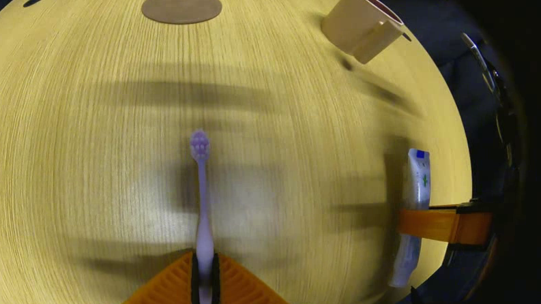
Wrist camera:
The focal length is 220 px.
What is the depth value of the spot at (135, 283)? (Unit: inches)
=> 4.7 in
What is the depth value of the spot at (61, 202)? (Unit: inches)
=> 4.4 in
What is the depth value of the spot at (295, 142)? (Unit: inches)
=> 8.0 in
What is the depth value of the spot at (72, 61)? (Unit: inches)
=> 5.6 in
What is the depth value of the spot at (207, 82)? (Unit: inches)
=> 7.4 in
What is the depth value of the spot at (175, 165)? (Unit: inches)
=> 6.2 in
